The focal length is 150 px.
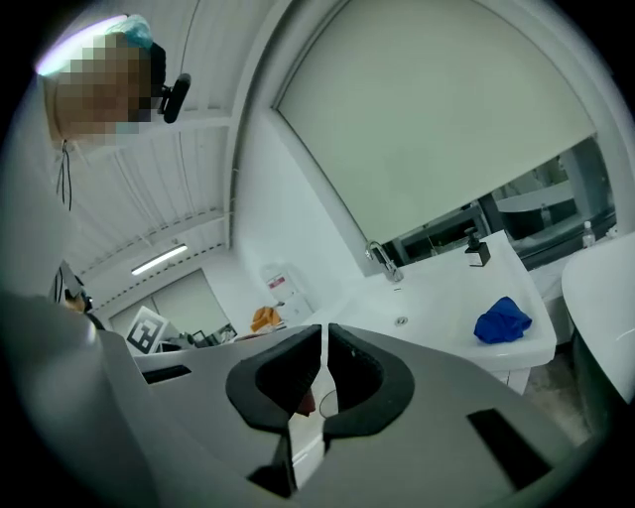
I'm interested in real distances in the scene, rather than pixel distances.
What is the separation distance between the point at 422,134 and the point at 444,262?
612 millimetres

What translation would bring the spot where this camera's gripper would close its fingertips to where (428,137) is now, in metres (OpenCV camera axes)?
(0.505, -0.607, 0.418)

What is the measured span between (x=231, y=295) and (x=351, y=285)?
366.3cm

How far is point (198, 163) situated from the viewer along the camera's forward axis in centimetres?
137.3

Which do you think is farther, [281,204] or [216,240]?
[216,240]

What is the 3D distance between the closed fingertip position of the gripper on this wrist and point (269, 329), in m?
2.262

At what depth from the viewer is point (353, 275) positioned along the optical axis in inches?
40.50

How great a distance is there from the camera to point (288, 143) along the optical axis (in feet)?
3.277

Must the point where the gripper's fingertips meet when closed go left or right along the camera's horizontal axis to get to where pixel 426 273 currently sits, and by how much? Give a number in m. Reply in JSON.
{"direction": "right", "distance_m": 0.439}

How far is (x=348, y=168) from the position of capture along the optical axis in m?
0.902

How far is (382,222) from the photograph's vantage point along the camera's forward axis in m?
0.902

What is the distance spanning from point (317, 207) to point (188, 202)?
2236 mm

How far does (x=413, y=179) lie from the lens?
66.7 centimetres

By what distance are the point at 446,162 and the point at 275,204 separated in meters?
1.340

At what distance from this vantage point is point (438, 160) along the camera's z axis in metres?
0.543

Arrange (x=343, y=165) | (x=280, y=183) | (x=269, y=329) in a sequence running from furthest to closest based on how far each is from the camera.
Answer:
(x=269, y=329) > (x=280, y=183) > (x=343, y=165)

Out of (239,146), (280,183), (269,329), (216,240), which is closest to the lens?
(280,183)

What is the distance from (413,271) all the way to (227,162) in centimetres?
213.4

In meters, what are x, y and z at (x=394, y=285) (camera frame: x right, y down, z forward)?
(0.335, 0.149, 0.667)

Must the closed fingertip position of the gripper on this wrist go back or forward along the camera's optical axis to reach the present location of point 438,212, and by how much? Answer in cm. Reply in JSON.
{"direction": "forward", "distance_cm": 53.8}

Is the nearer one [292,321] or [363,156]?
[363,156]

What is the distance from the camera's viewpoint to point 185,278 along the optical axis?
3.198 meters

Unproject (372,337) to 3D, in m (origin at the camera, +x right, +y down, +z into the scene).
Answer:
(0.030, 0.052, 0.083)

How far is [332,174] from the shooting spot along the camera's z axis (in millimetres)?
1010

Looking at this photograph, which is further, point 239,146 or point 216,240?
point 216,240

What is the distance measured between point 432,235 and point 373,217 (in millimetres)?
653

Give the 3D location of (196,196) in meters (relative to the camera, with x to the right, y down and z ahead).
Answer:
(-1.935, -0.870, 1.836)
